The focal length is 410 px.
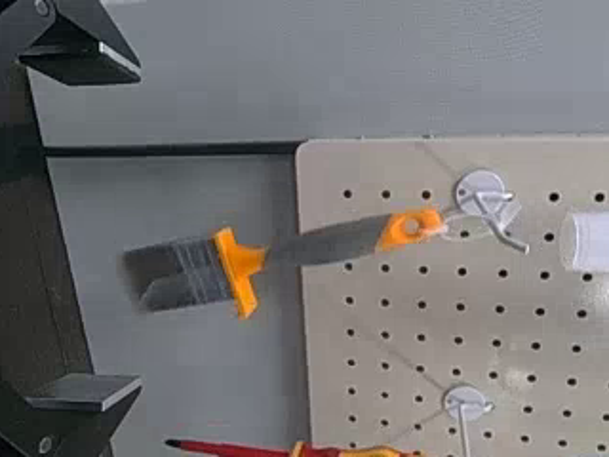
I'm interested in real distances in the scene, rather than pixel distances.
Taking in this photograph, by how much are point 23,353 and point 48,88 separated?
0.247 m

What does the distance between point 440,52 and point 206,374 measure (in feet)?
1.201

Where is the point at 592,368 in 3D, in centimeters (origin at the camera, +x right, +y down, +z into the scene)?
(21.8, 10.6, 29.1)

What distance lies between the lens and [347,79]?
1.020 ft

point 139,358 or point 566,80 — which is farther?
point 139,358

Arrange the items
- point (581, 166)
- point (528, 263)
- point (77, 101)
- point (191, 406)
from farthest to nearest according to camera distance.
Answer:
point (191, 406), point (77, 101), point (528, 263), point (581, 166)

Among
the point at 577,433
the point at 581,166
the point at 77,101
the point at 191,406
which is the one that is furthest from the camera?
the point at 191,406

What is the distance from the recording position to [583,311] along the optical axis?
28.2 cm

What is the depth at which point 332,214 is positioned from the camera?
317mm

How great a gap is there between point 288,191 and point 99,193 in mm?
185

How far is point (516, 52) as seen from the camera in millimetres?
274

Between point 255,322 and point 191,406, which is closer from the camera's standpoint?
point 255,322

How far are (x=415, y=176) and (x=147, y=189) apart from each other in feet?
0.790

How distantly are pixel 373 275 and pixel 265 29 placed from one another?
206mm

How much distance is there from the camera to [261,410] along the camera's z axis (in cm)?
42.3

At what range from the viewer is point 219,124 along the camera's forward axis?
349 mm

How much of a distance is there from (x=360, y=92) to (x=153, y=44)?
17.5cm

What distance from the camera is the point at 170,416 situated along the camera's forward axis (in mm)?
459

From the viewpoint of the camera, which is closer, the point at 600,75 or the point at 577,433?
the point at 600,75

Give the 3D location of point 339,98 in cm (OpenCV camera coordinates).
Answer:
(2.8, -10.0, 31.6)

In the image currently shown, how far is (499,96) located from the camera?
28.4 centimetres

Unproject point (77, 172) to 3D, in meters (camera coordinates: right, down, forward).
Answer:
(-0.210, -0.052, 0.403)

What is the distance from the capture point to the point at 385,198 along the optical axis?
11.89 inches
